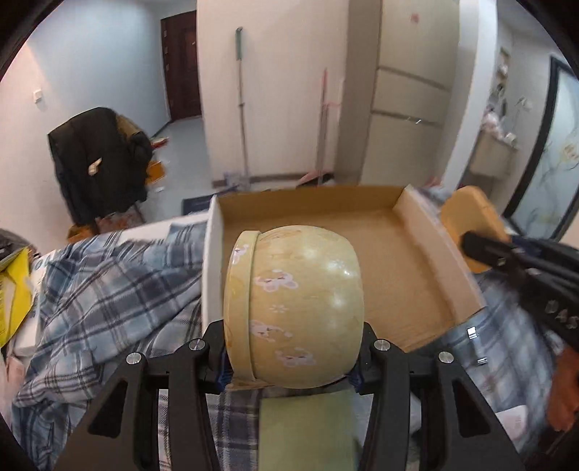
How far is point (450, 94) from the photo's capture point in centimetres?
80.8

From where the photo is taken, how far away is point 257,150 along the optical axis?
4.871 ft

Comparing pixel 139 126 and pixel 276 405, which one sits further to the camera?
pixel 139 126

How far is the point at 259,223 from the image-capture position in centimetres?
25.9

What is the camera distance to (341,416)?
0.349 feet

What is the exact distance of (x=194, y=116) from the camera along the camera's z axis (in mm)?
3335

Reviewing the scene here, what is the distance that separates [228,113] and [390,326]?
151.2cm

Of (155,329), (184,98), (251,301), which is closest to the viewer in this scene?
(251,301)

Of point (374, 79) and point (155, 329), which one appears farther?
point (374, 79)

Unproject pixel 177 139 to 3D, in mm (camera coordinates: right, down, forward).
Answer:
(-1563, -1465, 2563)

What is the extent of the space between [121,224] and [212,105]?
41.59 inches

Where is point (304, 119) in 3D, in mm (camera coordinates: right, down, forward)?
(104, -861, 1358)

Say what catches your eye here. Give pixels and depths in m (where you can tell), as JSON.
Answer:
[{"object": "open cardboard box", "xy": [326, 224]}, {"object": "round yellow tin", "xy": [293, 304], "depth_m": 0.063}, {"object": "blue checked cloth", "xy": [109, 290], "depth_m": 0.167}]

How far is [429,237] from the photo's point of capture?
22.2cm

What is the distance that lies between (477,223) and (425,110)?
1.260m

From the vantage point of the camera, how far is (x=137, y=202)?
1313 mm

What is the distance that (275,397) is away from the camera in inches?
5.52

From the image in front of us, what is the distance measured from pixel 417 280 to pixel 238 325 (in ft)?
0.713
